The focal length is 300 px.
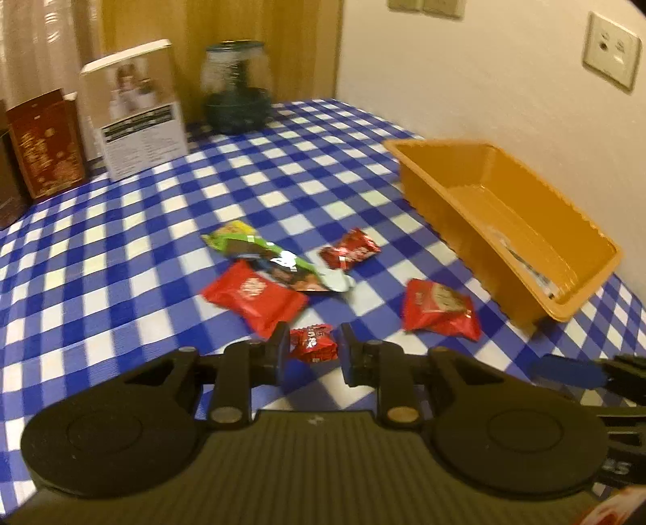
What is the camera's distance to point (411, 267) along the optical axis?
277 millimetres

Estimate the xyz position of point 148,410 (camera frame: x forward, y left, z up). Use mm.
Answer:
(55, 39, -36)

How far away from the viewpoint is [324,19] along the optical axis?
1.707ft

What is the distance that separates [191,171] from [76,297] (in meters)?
0.237

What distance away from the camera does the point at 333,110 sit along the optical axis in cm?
60.1

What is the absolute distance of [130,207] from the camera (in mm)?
333

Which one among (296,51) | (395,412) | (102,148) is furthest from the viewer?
(296,51)

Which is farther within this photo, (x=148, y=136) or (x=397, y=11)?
(x=397, y=11)

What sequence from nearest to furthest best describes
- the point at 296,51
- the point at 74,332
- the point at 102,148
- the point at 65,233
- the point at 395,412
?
the point at 395,412
the point at 74,332
the point at 65,233
the point at 102,148
the point at 296,51

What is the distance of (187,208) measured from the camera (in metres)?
0.329

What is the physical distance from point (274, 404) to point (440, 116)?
0.523 m

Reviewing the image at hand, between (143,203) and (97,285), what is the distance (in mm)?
137

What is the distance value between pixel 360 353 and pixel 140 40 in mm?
575

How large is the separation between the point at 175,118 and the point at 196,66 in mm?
170

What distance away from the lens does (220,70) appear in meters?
0.399

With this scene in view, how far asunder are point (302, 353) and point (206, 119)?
1.566ft

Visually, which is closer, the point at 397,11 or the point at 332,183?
the point at 332,183

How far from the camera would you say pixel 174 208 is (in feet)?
1.081

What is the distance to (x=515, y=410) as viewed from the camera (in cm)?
5.2

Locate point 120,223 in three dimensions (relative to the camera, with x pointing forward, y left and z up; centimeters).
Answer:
(30.9, 23.6, 3.8)

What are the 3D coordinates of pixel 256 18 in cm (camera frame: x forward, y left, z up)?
(44.8, 11.4, 46.4)

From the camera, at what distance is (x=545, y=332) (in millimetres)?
218

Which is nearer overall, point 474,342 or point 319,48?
point 474,342
